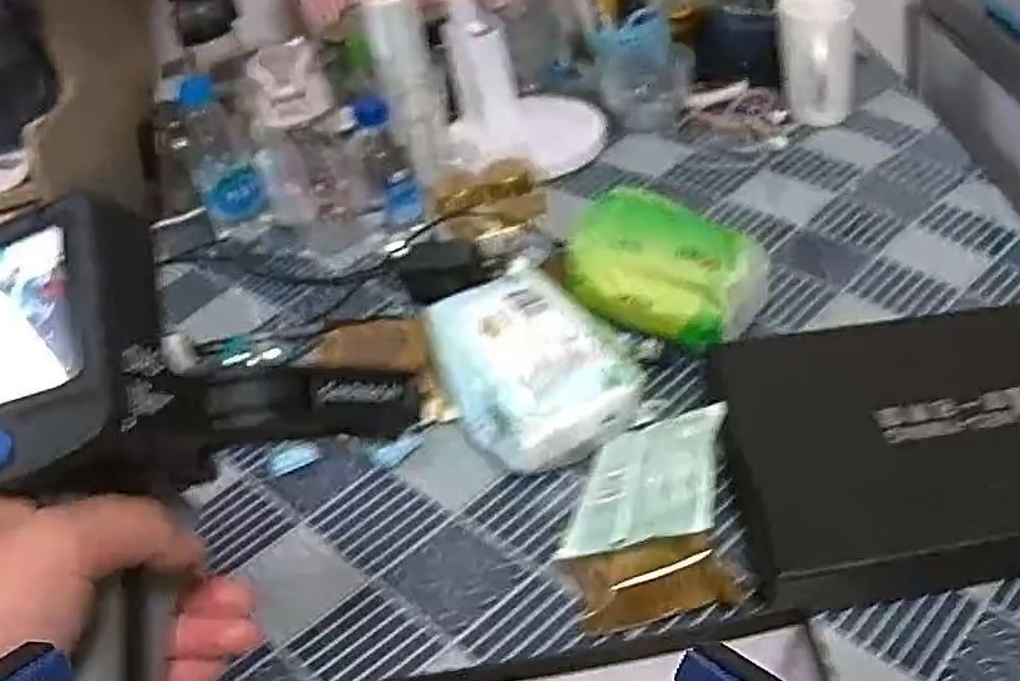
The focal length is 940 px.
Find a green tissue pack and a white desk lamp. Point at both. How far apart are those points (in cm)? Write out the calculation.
Green tissue pack: pixel (659, 269), depth ≈ 62.9 cm
White desk lamp: pixel (562, 133), depth ≈ 90.7 cm
Difference across the image ≈ 18.7 cm
Depth difference = 90.7 - 62.9 = 27.8 cm
Distance = √(difference across the image² + depth difference²) = √(18.7² + 27.8²) = 33.5 cm
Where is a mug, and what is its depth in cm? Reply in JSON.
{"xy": [820, 25], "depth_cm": 76.8}
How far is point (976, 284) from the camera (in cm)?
63.3
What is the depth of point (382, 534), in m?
0.601
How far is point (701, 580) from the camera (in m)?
0.490
